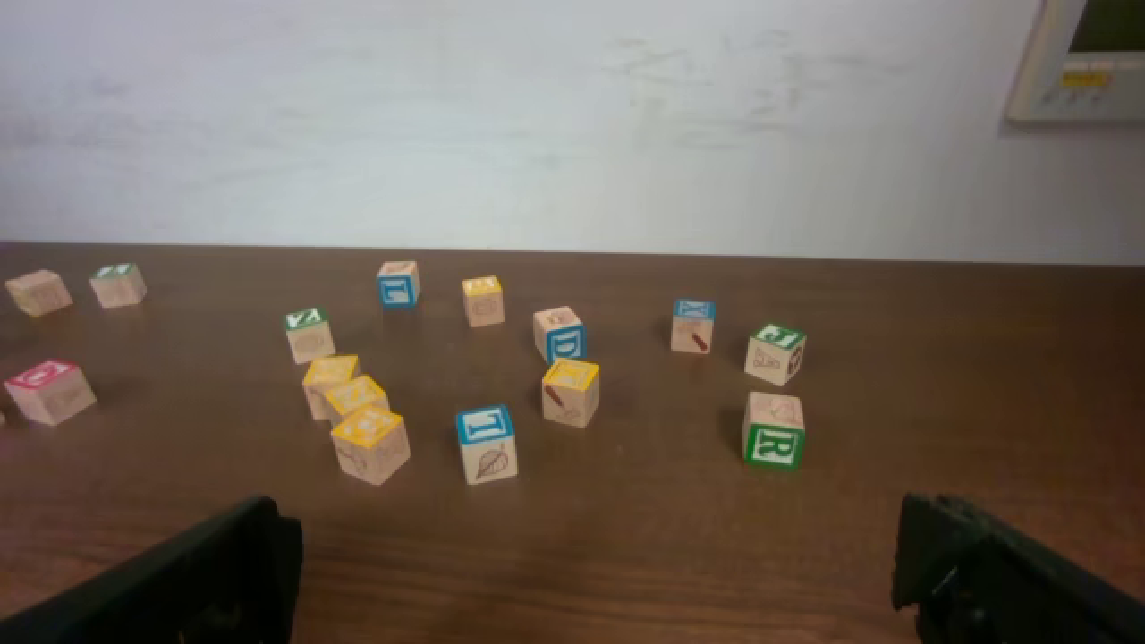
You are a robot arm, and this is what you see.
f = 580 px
Input: I need the width of the cube at <487, 439>.
(1) 0.054 metres (2) 0.031 metres
Output: 2
Input: Let me know the depth of the cube at <487, 439>.
(1) 0.325 metres (2) 0.216 metres
Output: 1
